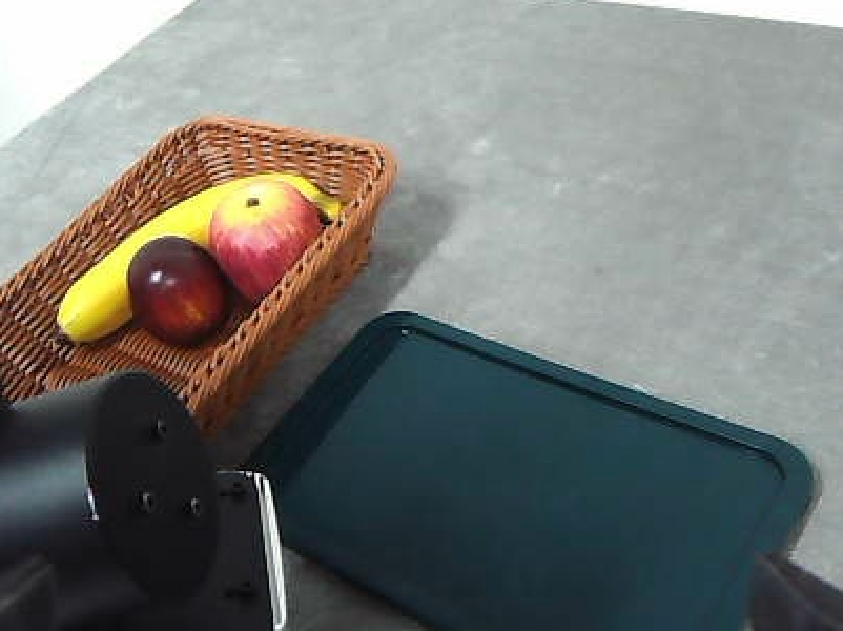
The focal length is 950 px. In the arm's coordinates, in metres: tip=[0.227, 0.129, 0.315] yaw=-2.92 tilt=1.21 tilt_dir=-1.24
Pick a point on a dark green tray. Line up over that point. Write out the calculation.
Dark green tray: pixel (556, 507)
Going straight down, the gripper lands: below the picture
Gap right in the picture ≈ 0.004 m
Gap up in the picture ≈ 0.227 m
Picture right, in the arm's axes = (cos(yaw), sin(yaw)) = (cos(-2.92), sin(-2.92)) = (-0.976, -0.220)
Picture up, in the arm's axes = (-sin(yaw), cos(yaw)) = (0.220, -0.976)
Move = gap right × picture right + gap up × picture up = 0.004 × (-0.976, -0.220) + 0.227 × (0.220, -0.976) = (0.046, -0.222) m
Goal = tip + move = (0.227, 0.129) + (0.046, -0.222) = (0.273, -0.093) m
Distance to move = √(0.046² + (-0.222)²) = 0.227 m
Lined up before moving (within 0.02 m)? 0.227 ≥ 0.02, so no
